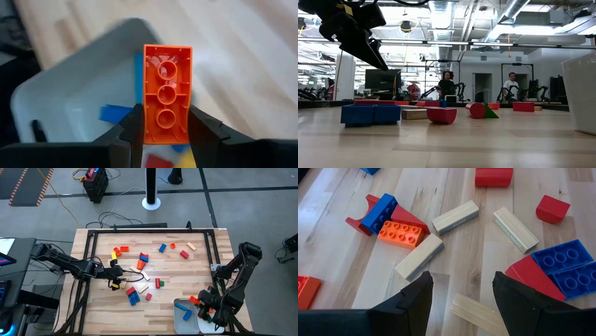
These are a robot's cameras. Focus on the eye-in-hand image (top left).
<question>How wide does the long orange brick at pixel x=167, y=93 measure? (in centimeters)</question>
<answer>3.0 centimeters</answer>
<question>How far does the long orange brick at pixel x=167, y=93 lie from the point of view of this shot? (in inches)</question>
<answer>3.9 inches</answer>
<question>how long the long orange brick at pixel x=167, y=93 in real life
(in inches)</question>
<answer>2.5 inches</answer>
